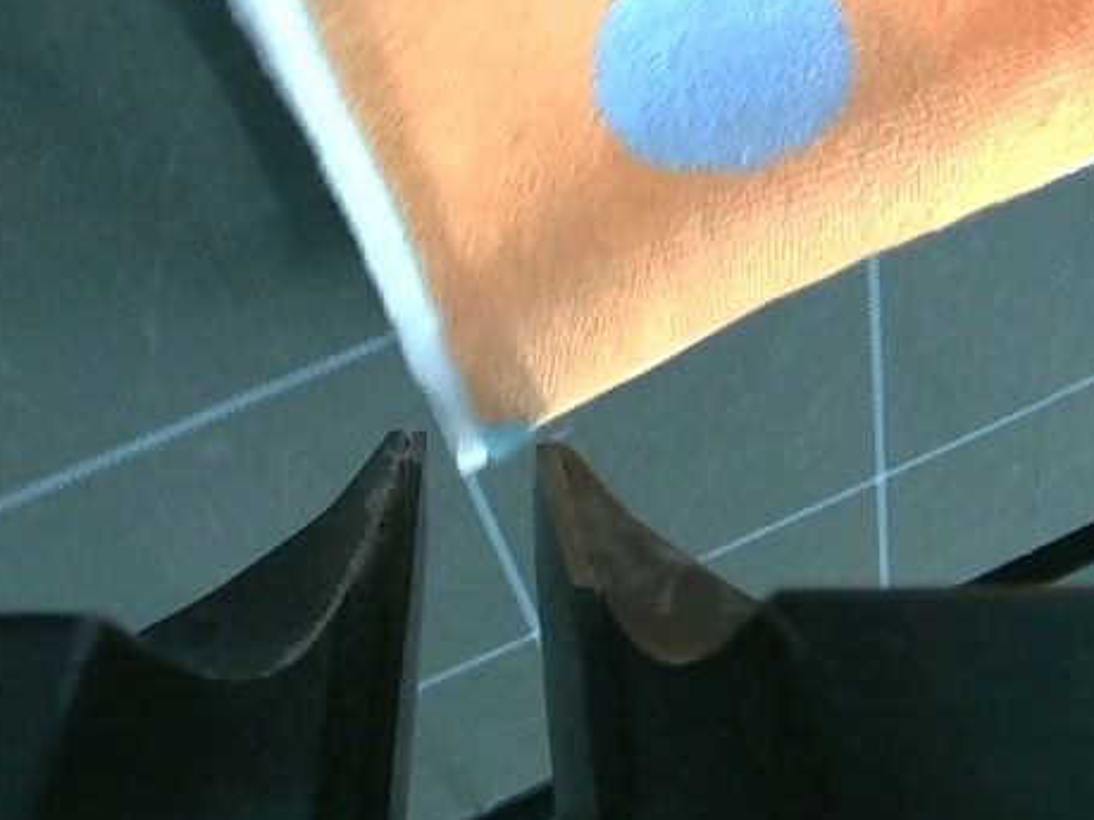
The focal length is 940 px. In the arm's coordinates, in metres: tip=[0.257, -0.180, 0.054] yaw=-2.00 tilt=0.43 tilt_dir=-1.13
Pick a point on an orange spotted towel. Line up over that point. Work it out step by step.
Orange spotted towel: at (637, 44)
Where the gripper would land: (479, 455)
Error right in the picture: about 0.030 m
Error up in the picture: about 0.058 m
Picture right, in the arm's axes = (cos(yaw), sin(yaw)) = (cos(-2.00), sin(-2.00)) = (-0.416, -0.909)
Picture up, in the arm's axes = (-sin(yaw), cos(yaw)) = (0.909, -0.416)
Move = error right * picture right + error up * picture up = 0.030 * (-0.416, -0.909) + 0.058 * (0.909, -0.416) = (0.040, -0.051) m
Goal = tip + move = (0.257, -0.180) + (0.040, -0.051) = (0.297, -0.231) m
Distance to move = sqrt(0.040^2 + (-0.051)^2) = 0.065 m
Lined up already (within 0.02 m)? 0.065 >= 0.02, so no
